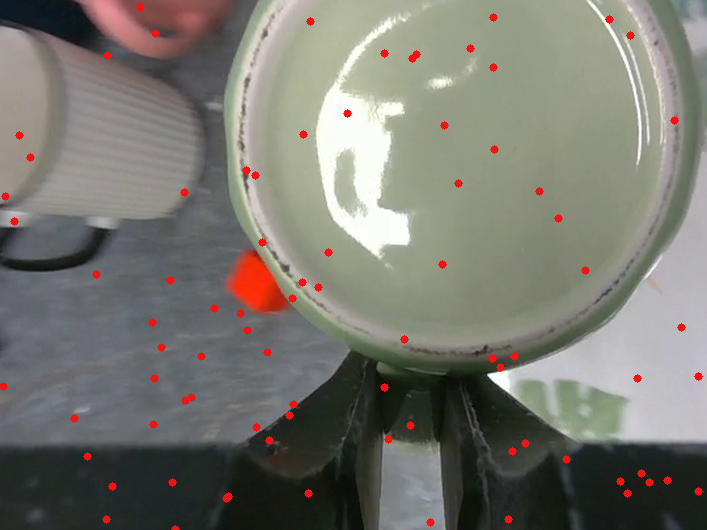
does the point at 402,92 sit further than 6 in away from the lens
no
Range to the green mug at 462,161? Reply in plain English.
The estimated depth of the green mug at 462,161 from the camera is 3.4 in.
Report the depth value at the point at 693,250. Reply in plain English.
From the viewpoint of this photo, the point at 693,250 is 8.8 in away.
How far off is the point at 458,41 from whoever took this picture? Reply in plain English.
The point at 458,41 is at a depth of 3.3 in.
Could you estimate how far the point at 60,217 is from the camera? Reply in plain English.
The camera sees the point at 60,217 at a depth of 16.4 in.
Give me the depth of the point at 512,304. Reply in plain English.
The point at 512,304 sits 3.5 in from the camera.
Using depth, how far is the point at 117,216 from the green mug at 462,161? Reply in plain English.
The Euclidean distance from the point at 117,216 to the green mug at 462,161 measures 11.8 in.
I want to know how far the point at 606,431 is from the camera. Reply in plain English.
The range from the camera to the point at 606,431 is 9.4 in.
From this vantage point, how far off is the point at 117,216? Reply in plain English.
The point at 117,216 appears at a camera distance of 13.6 in.
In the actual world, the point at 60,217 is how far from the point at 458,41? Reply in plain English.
Measured point to point, the point at 60,217 and the point at 458,41 are 15.6 in apart.
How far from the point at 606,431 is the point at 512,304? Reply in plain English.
Between the point at 512,304 and the point at 606,431, the distance is 7.3 in.
